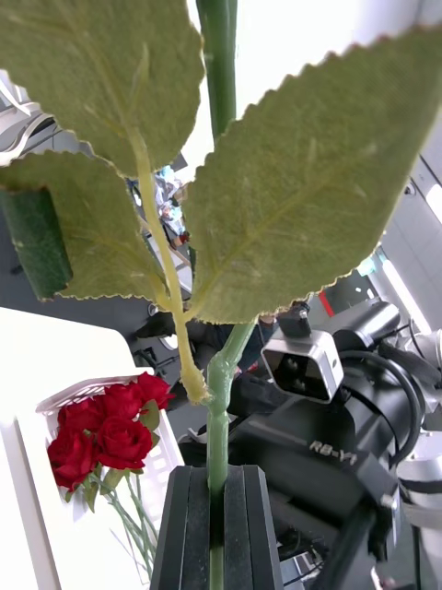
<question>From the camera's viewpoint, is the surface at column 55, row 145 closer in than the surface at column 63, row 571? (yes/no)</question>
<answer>no</answer>
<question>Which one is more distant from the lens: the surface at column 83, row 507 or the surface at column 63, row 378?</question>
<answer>The surface at column 63, row 378 lies farther out.</answer>
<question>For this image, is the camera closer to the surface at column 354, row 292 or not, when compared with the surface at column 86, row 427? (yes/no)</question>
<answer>no</answer>
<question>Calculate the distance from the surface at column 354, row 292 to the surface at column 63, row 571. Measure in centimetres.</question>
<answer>Looks like 537.8cm.</answer>
